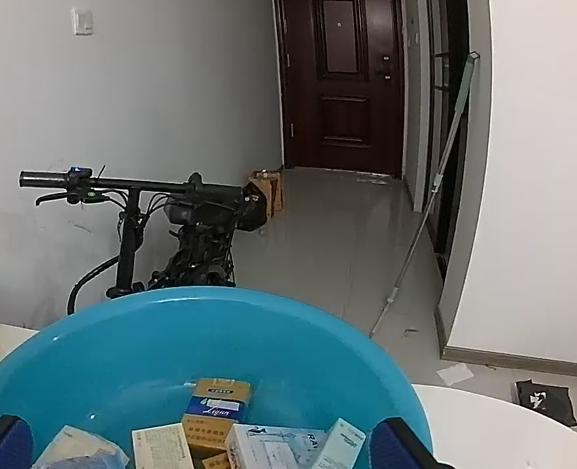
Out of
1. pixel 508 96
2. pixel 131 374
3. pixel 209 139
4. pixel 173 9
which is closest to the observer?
pixel 131 374

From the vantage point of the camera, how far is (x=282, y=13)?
140.71 inches

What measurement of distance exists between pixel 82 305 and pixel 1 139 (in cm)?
62.5

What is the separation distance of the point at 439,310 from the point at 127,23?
178.1cm

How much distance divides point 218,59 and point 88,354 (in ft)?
7.370

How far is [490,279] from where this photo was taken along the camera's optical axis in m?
1.386

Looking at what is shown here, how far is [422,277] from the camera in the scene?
222.0 centimetres

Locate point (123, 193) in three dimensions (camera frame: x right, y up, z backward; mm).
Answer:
(-345, 94, -805)

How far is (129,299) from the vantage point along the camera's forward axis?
37.1 centimetres

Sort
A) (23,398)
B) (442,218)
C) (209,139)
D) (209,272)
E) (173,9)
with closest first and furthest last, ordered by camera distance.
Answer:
(23,398) → (209,272) → (173,9) → (209,139) → (442,218)

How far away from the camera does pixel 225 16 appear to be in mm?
2298

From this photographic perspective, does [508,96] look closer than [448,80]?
Yes

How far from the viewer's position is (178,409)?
0.354m

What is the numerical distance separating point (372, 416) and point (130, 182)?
706 millimetres

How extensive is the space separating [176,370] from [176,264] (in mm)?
910

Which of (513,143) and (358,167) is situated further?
(358,167)

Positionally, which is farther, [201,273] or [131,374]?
[201,273]

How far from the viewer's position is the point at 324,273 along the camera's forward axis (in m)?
2.236

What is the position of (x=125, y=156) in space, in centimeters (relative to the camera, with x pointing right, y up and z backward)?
(-59.2, 30.8, -140.4)

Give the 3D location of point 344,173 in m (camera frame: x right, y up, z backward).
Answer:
(0.600, 0.651, -4.192)

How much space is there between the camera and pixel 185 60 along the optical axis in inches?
71.59

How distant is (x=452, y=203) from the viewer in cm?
234.4

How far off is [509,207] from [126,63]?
4.793ft
